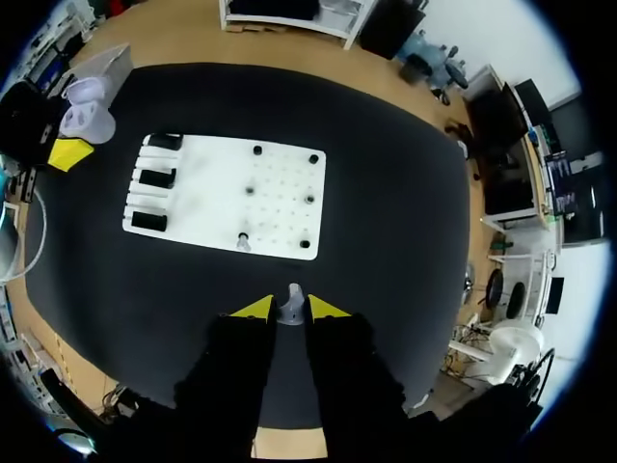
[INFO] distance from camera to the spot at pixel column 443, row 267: 12.8 in
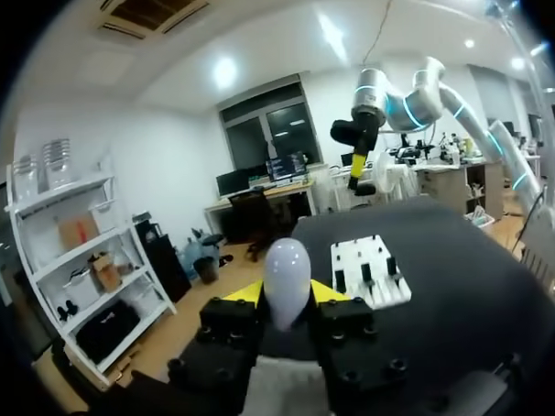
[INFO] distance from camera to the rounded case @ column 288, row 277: 3.5 in
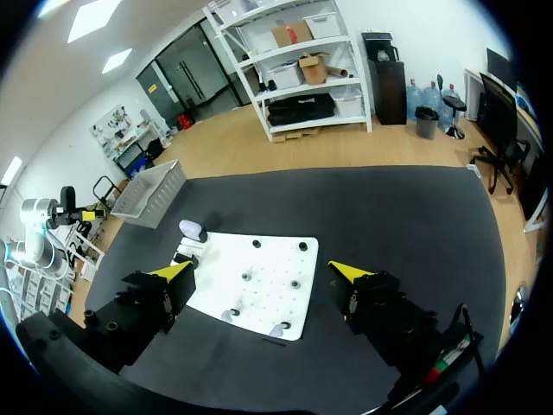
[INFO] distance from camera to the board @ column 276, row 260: 10.9 in
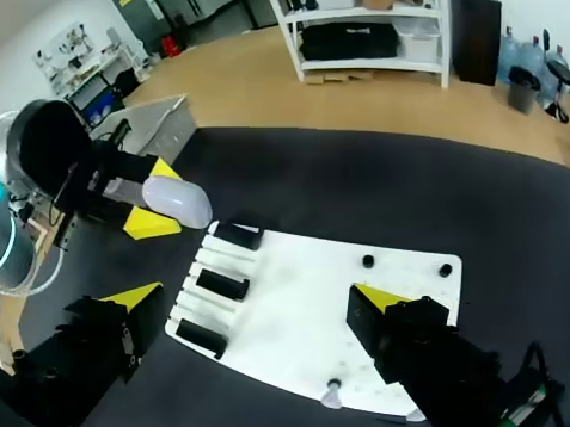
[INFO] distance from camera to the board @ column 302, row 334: 8.6 in
